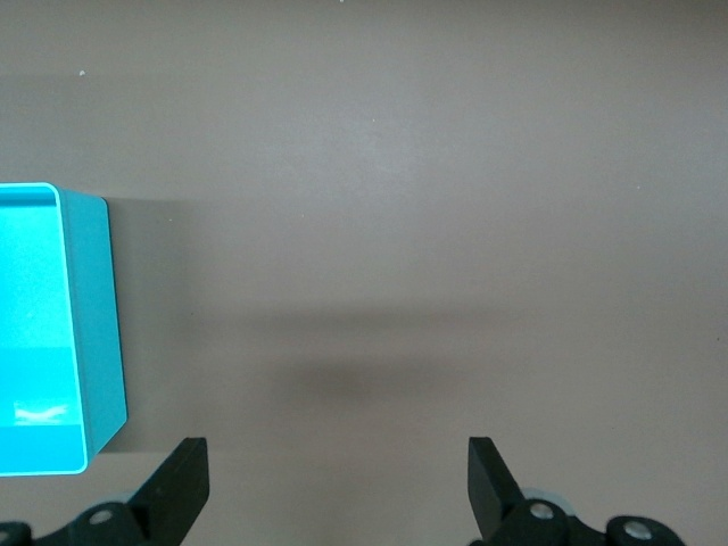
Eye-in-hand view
Input: Is the gap between the camera and the point at (367, 273) smaller than 300 mm? Answer yes or no.
Output: no
Input: So how far away from us is the point at (17, 400) in this picture? [mm] A rough figure will do. Digits only.
Output: 581
Input: Distance of the point at (631, 199) from the lens? [mm] A rough figure will do. Digits only.
Output: 553
Input: What's the z-distance of the point at (530, 50) from the camera? [mm] A rough figure will do. Digits only.
Output: 526
